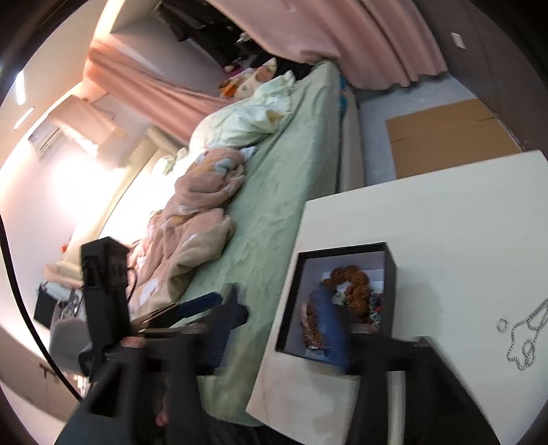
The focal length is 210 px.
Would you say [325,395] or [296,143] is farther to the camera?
[296,143]

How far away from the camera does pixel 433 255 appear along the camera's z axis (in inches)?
7.31

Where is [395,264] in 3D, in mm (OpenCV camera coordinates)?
(131, 32, 205)

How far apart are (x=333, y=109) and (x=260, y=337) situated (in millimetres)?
803

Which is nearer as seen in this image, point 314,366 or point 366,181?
point 314,366

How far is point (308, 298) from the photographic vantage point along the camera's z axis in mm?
238

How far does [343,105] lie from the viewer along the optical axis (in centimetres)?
83.6

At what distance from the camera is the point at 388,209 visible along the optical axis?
0.843 ft

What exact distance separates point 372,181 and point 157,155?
220.6 cm

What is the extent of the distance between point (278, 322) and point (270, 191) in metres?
0.31

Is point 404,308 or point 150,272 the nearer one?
point 404,308

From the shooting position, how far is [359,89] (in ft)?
3.97

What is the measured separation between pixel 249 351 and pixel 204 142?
161.0 cm

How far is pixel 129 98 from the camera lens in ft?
4.91

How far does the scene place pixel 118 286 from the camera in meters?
0.14

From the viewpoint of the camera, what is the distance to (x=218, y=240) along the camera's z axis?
462 millimetres

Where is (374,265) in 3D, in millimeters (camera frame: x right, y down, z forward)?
(106, 33, 213)

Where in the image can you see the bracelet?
(353,284)
